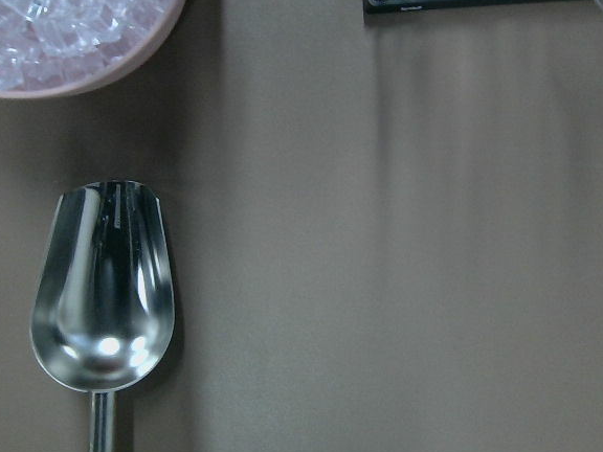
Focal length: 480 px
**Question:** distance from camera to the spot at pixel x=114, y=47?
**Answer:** approximately 28.1 centimeters

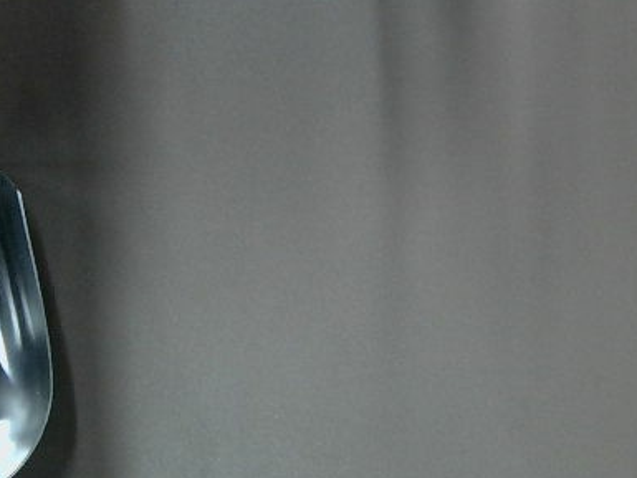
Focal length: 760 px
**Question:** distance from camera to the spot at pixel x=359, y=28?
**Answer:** approximately 35.8 centimeters

